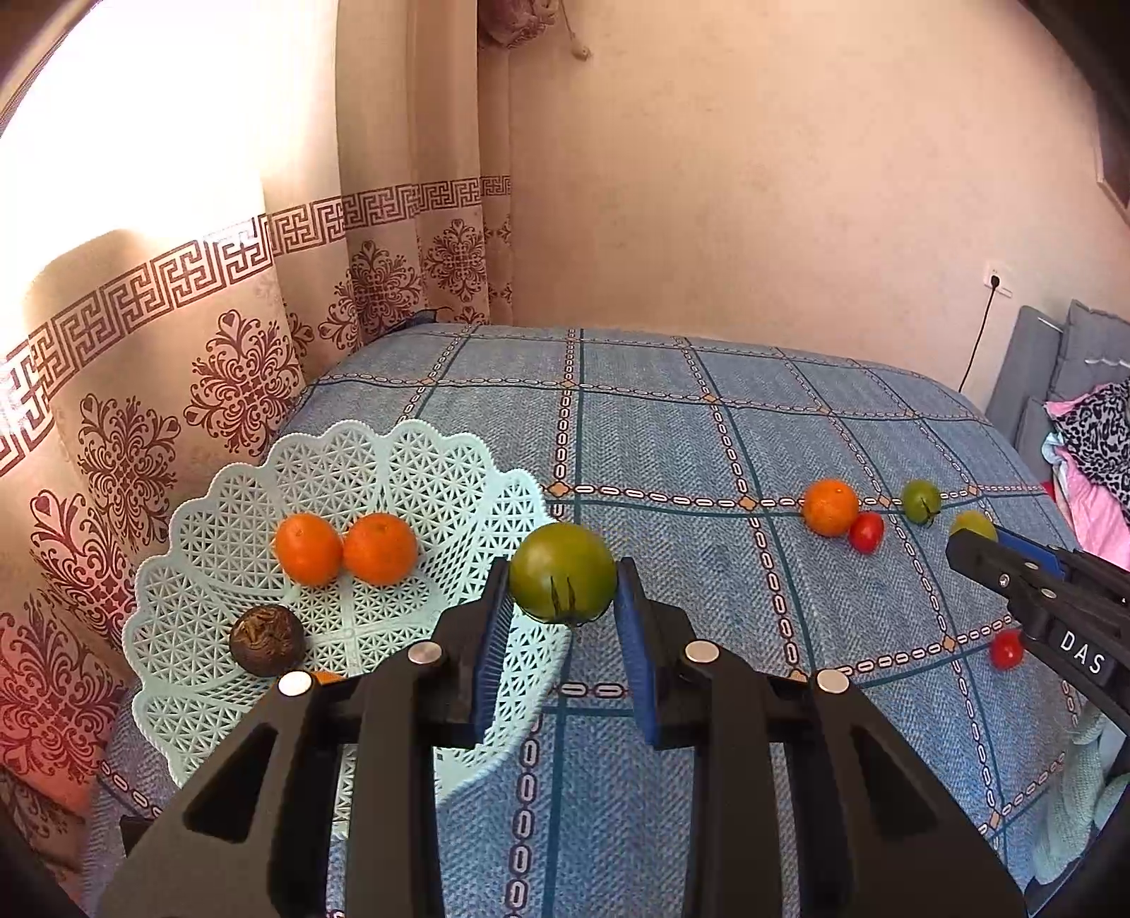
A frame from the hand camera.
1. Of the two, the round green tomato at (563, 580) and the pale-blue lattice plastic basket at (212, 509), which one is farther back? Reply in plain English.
Between the round green tomato at (563, 580) and the pale-blue lattice plastic basket at (212, 509), the one lying at greater depth is the pale-blue lattice plastic basket.
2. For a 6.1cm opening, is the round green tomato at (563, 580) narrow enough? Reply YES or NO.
YES
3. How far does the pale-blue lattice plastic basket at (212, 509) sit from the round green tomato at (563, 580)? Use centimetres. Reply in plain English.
Measured point to point, the round green tomato at (563, 580) and the pale-blue lattice plastic basket at (212, 509) are 21.2cm apart.
